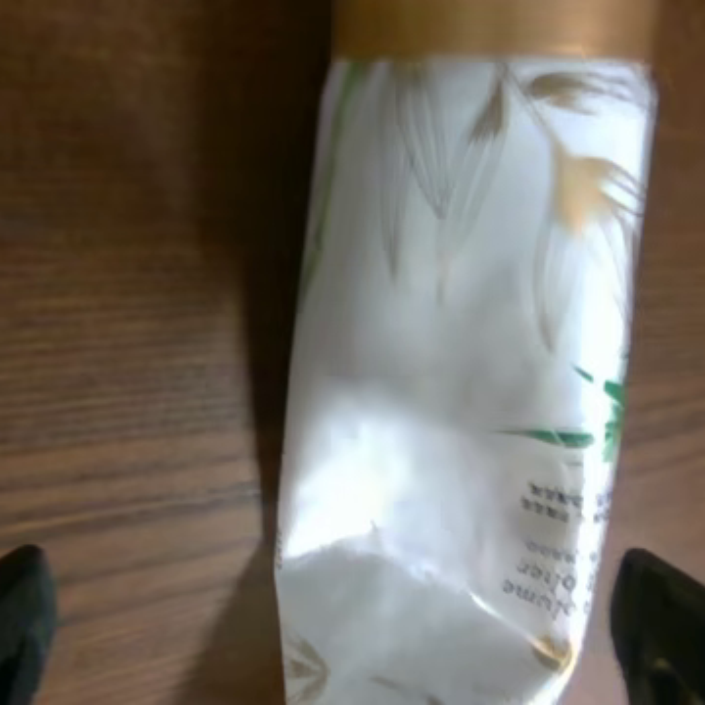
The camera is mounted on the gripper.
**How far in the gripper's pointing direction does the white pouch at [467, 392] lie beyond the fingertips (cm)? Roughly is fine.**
2 centimetres

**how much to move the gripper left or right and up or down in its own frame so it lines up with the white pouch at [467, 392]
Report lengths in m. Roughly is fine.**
0.02 metres right; 0.02 metres up

